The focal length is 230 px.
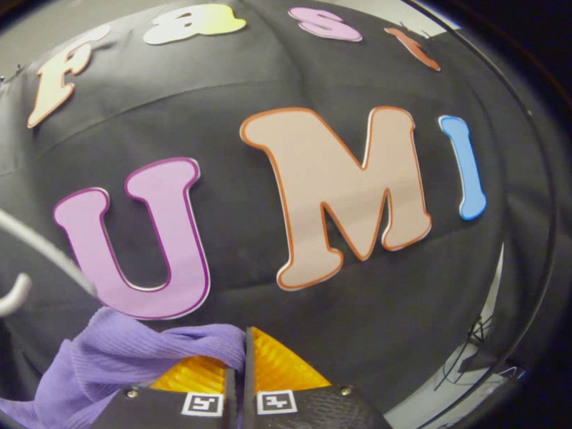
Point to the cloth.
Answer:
(123, 365)

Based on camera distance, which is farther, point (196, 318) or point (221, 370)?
point (196, 318)

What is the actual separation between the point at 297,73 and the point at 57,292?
64.6 cm

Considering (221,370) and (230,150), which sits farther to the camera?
(230,150)

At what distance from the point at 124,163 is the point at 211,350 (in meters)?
0.33

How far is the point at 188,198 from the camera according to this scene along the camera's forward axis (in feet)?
0.98

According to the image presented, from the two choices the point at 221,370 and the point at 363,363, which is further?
the point at 363,363

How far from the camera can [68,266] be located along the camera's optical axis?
0.26 meters

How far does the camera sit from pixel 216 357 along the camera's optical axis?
85mm

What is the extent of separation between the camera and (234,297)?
0.33 metres

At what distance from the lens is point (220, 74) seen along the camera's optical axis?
0.31 meters

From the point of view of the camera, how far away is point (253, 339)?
0.11m

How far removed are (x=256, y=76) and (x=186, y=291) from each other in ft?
1.37

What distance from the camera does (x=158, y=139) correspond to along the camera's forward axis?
0.949 feet

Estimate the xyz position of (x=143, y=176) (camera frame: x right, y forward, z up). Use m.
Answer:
(-0.205, 0.284, 0.069)

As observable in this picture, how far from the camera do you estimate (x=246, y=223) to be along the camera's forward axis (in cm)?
31.9

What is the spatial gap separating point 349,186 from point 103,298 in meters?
0.47

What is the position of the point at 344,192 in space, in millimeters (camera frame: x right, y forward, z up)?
(89, 335, 38)
